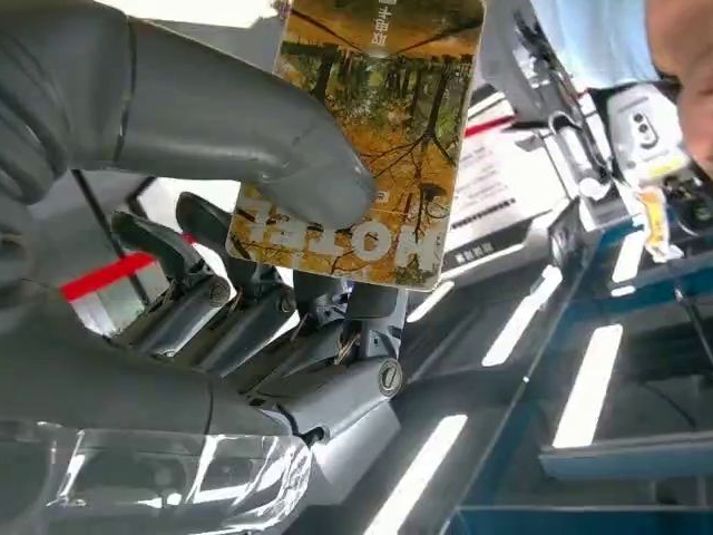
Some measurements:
- What distance is point (646, 128) from the camera at? Use feet. Just the number.
= 5.5
- I want to know how far point (471, 161) is from the camera. Use feet. Just the number.
= 24.0
- What's the camera's distance to point (507, 36)? Use feet. Just the number.
= 10.7
- I want to know how far point (654, 236) is from the camera. Use feet. Just the number.
= 5.9
- Point (553, 77) vs point (652, 162), which is nearer the lens?
= point (652, 162)
- Next, the distance between point (652, 162) and point (471, 161). Use feet. Just the number.
= 19.0
- More than 10 ft between the camera and point (574, 115)?
= No.
- Can you measure point (553, 77) to point (507, 36)? Use feet. Just the number.
= 4.9
